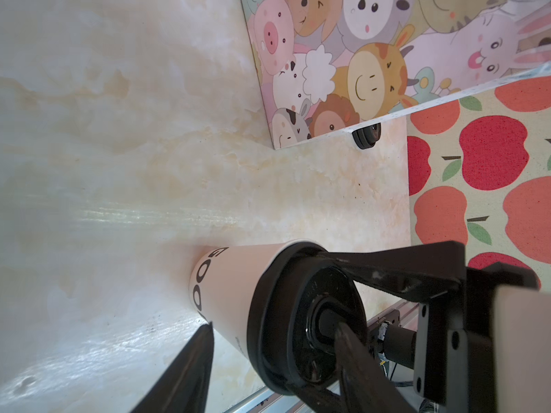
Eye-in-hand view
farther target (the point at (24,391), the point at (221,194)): point at (221,194)
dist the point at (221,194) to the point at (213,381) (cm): 16.9
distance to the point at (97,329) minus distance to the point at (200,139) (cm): -6.0
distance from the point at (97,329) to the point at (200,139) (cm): 16.4
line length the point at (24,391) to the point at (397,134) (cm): 76.5
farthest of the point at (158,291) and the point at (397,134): point at (397,134)
